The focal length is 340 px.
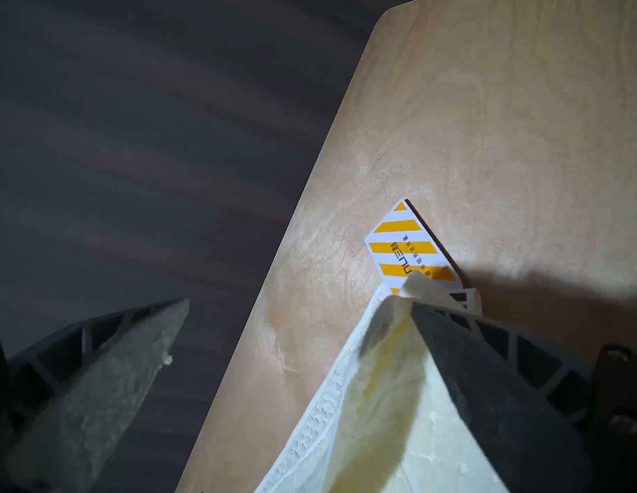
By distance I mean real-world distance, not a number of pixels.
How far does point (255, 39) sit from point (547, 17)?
2.288 feet

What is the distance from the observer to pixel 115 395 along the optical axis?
0.243 feet

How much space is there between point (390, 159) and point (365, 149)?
0.04m

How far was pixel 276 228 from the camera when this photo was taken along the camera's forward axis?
36.84 inches

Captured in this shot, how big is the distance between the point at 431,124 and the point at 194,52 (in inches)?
26.15

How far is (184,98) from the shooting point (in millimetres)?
698

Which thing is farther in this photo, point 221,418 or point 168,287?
point 168,287

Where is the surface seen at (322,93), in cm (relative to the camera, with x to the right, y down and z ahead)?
(1.2, -38.2, 80.1)

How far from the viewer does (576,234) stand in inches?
4.96

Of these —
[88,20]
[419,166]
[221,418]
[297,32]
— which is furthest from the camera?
[297,32]

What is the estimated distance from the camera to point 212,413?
1.402 ft

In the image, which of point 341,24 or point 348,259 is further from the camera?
point 341,24

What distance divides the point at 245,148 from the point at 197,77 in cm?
19.8

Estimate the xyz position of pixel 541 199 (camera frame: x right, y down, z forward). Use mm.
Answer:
(99, -20, 141)

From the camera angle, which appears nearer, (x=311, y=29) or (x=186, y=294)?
(x=311, y=29)

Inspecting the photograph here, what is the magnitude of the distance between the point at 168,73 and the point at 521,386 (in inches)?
31.92

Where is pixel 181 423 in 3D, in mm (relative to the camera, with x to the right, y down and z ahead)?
(-467, 620, 1117)

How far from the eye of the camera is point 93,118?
0.65 m

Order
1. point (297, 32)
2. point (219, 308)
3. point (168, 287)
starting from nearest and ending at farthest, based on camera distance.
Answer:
point (297, 32), point (168, 287), point (219, 308)

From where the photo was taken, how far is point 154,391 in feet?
3.38

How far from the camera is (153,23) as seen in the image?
23.87 inches

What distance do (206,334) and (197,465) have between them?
0.61 metres

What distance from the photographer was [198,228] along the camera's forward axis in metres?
0.85
